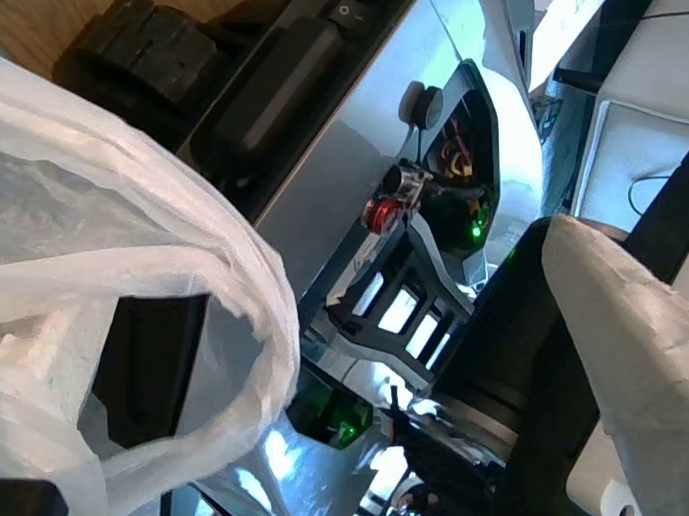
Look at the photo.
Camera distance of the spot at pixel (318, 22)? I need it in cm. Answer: About 32.7 centimetres.
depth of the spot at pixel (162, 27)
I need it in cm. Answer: About 38.8 centimetres.
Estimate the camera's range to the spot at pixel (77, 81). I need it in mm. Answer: About 400 millimetres.
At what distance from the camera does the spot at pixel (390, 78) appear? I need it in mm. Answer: About 343 millimetres.
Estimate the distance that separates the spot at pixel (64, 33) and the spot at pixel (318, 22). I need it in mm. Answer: About 232 millimetres.
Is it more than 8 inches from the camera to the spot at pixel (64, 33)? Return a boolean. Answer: True
